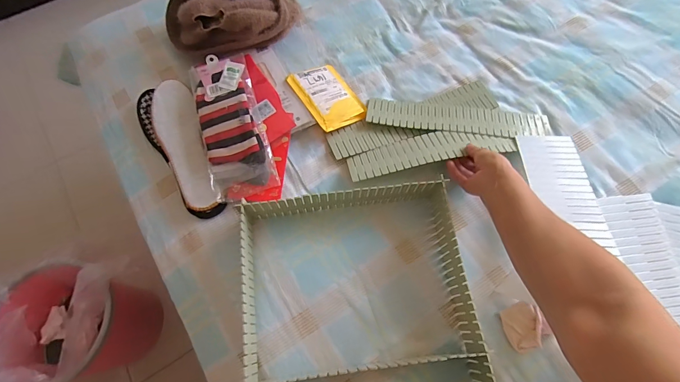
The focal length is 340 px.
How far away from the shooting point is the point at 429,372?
48.0cm

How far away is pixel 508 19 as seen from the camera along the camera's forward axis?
0.695 m

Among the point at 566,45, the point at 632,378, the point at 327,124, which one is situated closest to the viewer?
the point at 632,378

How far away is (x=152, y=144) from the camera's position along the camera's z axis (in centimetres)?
58.9

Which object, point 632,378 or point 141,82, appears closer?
point 632,378

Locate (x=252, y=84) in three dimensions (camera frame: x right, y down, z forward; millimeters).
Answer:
(-151, -183, 588)

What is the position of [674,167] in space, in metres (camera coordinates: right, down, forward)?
(0.563, -0.039, 0.574)

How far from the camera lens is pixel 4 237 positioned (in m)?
1.067

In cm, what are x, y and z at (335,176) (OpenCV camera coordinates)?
(-0.7, -2.4, 57.9)

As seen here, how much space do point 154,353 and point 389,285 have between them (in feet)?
2.543

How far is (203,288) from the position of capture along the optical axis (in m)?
0.518

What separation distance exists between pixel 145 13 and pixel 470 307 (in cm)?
78.5

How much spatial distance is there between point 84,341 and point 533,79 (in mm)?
997

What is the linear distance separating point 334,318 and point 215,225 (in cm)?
23.7

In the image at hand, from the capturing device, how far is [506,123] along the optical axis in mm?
597

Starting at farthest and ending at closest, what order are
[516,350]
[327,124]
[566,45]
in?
[566,45]
[327,124]
[516,350]

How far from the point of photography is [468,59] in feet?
2.197

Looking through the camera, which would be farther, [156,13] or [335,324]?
[156,13]

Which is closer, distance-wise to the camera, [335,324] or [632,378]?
[632,378]

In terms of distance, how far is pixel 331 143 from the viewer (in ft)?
1.961

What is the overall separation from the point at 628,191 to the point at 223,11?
0.742 metres

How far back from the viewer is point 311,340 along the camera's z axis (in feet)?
1.590

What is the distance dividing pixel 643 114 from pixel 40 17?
169.9 centimetres
